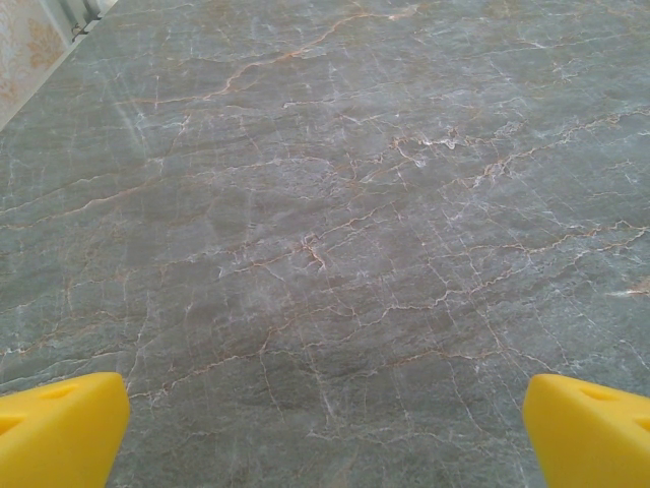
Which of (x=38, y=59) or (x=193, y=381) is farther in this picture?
(x=38, y=59)

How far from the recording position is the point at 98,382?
84 millimetres

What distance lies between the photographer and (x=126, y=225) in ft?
0.703

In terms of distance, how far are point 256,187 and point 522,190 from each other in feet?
0.474

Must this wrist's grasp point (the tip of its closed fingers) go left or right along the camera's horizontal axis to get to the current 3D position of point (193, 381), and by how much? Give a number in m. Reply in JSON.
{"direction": "left", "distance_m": 0.053}

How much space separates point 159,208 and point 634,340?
0.760 feet

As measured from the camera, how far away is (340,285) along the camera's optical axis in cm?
18.4

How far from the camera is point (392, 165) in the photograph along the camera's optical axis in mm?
230

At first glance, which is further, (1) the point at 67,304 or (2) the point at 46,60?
(2) the point at 46,60

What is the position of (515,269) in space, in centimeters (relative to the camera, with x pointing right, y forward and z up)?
(9.0, 18.3, -1.1)

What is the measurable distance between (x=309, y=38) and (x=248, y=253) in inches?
8.47

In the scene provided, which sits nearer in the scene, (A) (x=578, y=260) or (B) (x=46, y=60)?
(A) (x=578, y=260)

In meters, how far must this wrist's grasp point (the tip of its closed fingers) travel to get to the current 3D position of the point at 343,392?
0.067

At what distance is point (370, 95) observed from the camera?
27.2 centimetres

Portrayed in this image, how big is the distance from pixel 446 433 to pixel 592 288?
9.5 centimetres

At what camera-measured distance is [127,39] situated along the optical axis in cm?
34.3

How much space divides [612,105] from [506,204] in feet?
0.392

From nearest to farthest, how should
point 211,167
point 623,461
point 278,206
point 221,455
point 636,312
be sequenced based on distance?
point 623,461
point 221,455
point 636,312
point 278,206
point 211,167

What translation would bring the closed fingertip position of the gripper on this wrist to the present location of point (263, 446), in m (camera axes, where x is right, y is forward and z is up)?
(-0.022, 0.052, -0.039)

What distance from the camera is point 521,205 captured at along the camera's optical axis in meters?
0.206

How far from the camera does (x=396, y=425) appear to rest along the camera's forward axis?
0.483 ft

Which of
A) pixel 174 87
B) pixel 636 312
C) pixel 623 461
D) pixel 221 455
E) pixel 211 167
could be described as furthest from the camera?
pixel 174 87

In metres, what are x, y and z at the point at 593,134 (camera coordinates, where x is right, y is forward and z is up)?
(0.162, 0.235, 0.065)

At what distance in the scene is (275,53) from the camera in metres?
0.312

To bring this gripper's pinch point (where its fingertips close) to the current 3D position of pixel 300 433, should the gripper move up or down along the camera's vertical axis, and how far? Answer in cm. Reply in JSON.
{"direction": "down", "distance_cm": 3.5}

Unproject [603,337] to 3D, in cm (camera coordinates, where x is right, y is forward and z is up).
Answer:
(11.6, 16.2, -3.8)

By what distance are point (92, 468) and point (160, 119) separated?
0.778ft
